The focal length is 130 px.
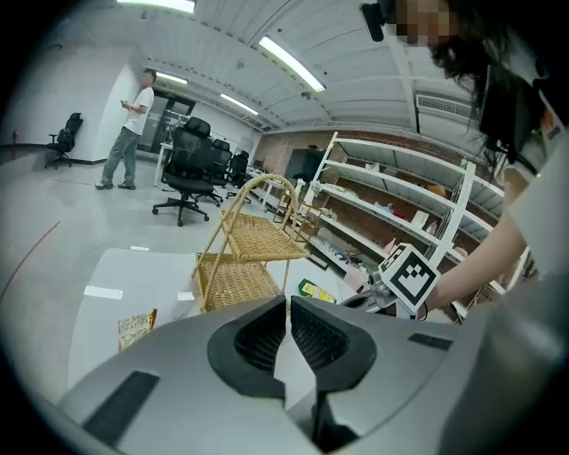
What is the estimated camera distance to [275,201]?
147.10 inches

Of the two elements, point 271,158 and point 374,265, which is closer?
point 374,265

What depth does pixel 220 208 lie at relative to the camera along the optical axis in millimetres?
2140

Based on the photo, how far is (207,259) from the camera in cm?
37.0

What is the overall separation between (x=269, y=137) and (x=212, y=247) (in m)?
5.03

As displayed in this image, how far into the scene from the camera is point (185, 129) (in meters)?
1.14

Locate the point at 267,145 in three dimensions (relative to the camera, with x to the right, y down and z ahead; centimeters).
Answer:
(-73.1, -323.9, 462.2)

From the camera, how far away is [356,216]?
217.7cm

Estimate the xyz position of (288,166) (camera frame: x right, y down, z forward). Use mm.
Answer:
(52, -1486, 2985)

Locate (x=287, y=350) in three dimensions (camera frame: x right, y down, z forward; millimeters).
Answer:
(3, 294, 261)

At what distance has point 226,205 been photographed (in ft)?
7.88

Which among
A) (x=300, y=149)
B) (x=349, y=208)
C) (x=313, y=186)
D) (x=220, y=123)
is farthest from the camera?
(x=220, y=123)

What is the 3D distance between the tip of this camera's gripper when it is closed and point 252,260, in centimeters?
10.9

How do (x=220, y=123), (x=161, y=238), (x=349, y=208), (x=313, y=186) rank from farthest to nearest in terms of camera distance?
(x=220, y=123), (x=349, y=208), (x=313, y=186), (x=161, y=238)

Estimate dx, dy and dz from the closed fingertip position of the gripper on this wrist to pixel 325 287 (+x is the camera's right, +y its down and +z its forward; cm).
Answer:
(17.9, 22.1, 48.4)

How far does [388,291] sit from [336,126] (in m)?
3.44

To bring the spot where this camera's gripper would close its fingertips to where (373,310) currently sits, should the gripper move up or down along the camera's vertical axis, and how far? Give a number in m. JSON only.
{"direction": "down", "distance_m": 0.057}

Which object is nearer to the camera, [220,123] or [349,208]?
[349,208]

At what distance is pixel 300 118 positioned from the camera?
10.935ft

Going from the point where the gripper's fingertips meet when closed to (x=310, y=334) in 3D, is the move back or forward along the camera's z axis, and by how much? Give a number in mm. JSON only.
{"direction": "back", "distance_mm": 31}

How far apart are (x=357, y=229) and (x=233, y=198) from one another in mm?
2784

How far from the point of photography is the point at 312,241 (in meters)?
2.04

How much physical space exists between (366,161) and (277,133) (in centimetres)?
355.8

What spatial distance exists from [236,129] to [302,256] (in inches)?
238.06

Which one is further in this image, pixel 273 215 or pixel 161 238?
pixel 273 215

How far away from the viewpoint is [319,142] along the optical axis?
291.2cm

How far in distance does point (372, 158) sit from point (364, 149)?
0.914 feet
